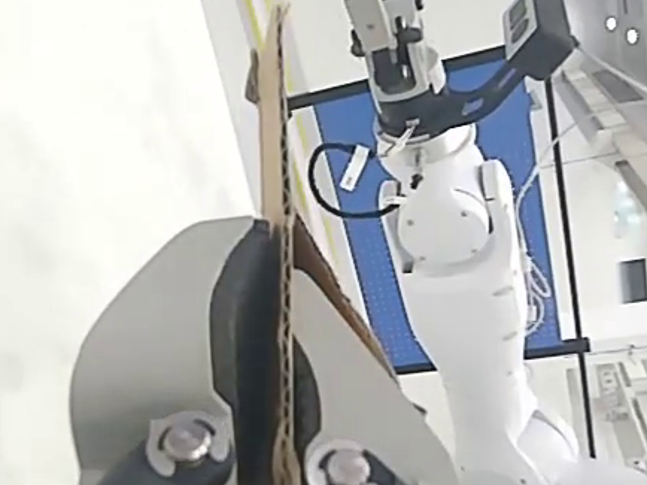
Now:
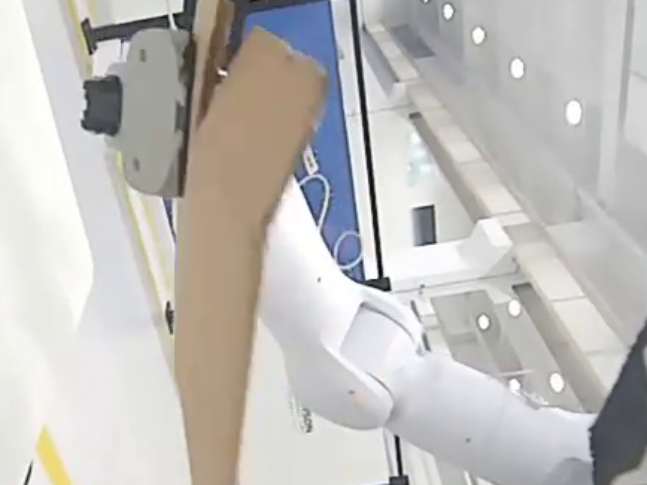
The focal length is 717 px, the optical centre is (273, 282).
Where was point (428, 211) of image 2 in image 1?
[638, 265]
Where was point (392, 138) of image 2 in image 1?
[595, 188]
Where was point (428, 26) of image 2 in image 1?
[635, 69]
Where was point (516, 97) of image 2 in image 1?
out of view
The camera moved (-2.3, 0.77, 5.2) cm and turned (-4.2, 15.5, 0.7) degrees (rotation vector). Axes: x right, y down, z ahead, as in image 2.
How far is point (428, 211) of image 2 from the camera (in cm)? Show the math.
Match in image 1: (638, 265)
Lens distortion: small
With the camera's turn undone = (638, 265) rotated by (4.2, -15.5, -0.7) degrees = (419, 213)
Shift in x = 419 - 428 = -9 px, too small to triangulate
Depth by eye ≈ 626.3 cm
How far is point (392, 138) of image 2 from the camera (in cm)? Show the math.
Match in image 1: (595, 188)
Lens distortion: small
With the camera's turn undone = (595, 188) rotated by (4.2, -15.5, -0.7) degrees = (383, 141)
Shift in x = 383 - 392 = -9 px, too small to triangulate
Depth by eye ≈ 616.3 cm
